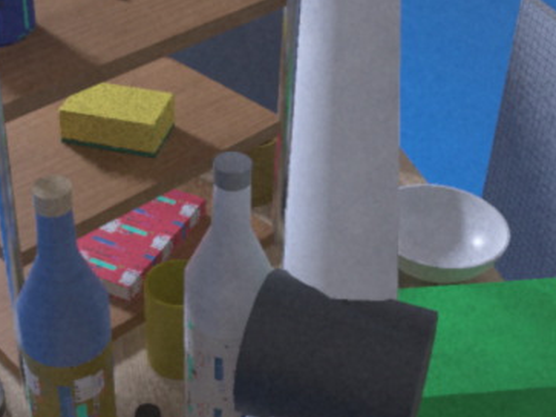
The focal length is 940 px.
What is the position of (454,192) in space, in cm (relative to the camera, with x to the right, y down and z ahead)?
(20.6, -2.1, 115.4)

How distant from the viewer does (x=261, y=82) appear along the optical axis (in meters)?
1.68

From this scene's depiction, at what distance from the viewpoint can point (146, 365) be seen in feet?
3.17

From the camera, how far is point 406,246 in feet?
3.74

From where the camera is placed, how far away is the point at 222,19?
2.909ft

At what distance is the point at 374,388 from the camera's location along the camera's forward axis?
412mm

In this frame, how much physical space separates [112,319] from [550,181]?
663mm

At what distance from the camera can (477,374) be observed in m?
0.89

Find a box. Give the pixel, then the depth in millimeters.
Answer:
(512, 368), 895 millimeters

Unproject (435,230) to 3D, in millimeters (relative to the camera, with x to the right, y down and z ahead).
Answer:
(185, 25, 1160)

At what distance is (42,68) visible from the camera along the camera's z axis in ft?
2.59

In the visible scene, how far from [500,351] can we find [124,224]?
42.9 centimetres

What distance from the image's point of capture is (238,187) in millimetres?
731
